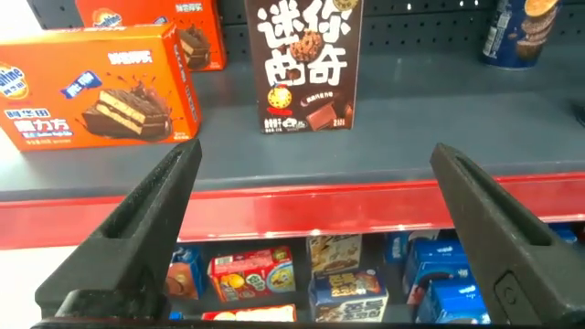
[request] So which is further, the spot at (x=420, y=22) or the spot at (x=482, y=189)?
A. the spot at (x=482, y=189) B. the spot at (x=420, y=22)
[reply] B. the spot at (x=420, y=22)
[request] The spot at (x=420, y=22) is how far from the spot at (x=336, y=186)?
A. 355 mm B. 180 mm C. 253 mm
[reply] A. 355 mm
[request] Where along the depth axis is the spot at (x=50, y=175), counting from the camera?
A. 136 mm B. 261 mm
[reply] B. 261 mm
